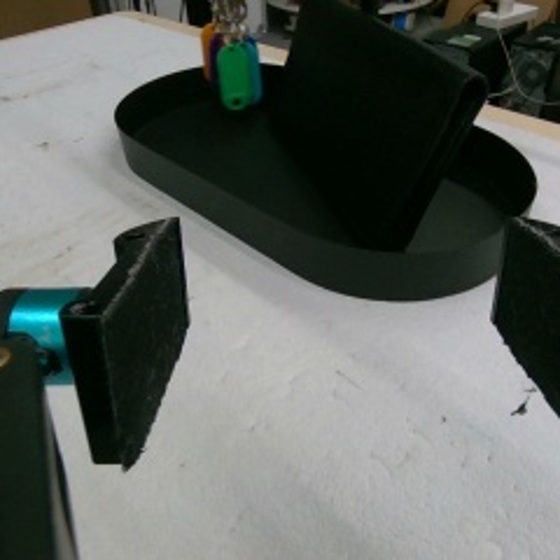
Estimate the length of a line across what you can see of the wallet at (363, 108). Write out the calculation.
Actual span: about 9.8 cm
Edges: (321, 190), (402, 35)
Span in the image = sqrt((402 - 321)^2 + (190 - 35)^2) = 175 px
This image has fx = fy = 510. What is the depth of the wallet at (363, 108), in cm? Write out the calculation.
Distance from the camera = focal length * actual span / span in the image = 510 * 9.8 / 175 = 28.6 cm
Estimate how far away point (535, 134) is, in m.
0.389
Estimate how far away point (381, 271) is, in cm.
23.1
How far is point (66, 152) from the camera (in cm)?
37.1
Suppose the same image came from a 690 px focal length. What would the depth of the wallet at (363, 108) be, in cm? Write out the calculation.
Distance from the camera = focal length * actual span / span in the image = 690 * 9.8 / 175 = 38.6 cm
